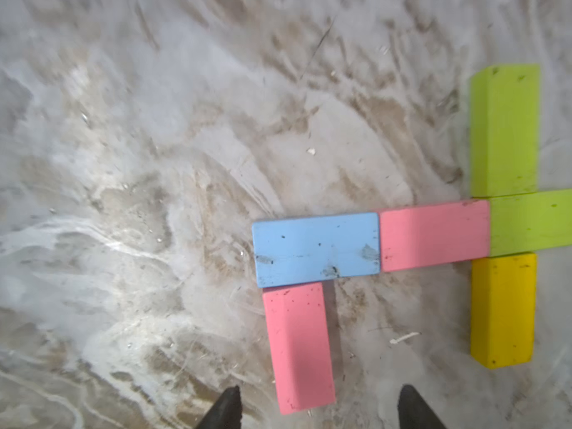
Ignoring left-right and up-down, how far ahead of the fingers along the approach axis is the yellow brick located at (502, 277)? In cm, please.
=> 6.8
